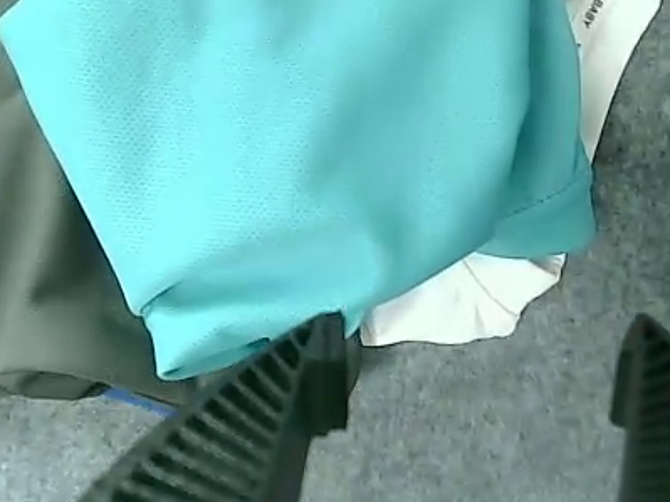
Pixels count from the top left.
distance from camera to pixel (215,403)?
around 4.2 in
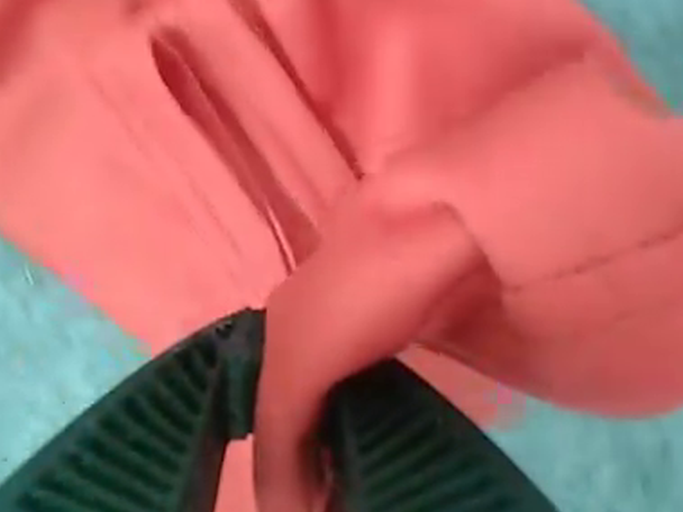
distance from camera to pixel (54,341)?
around 9.1 in
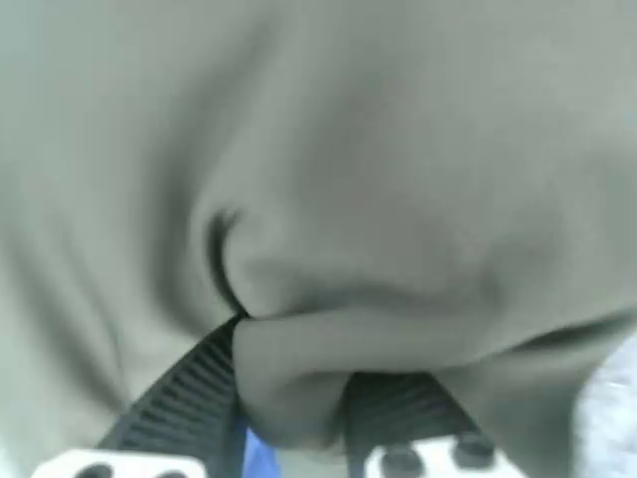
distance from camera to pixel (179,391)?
around 4.1 in
